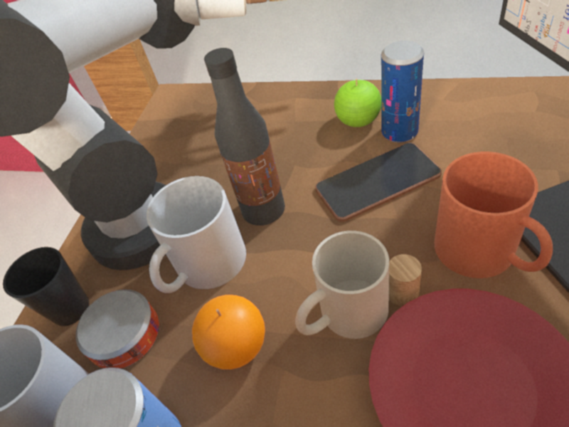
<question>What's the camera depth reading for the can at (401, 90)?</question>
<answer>608 millimetres</answer>
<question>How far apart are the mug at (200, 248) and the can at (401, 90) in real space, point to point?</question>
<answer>327 millimetres</answer>
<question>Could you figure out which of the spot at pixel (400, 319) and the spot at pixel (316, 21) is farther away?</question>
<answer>The spot at pixel (316, 21)</answer>
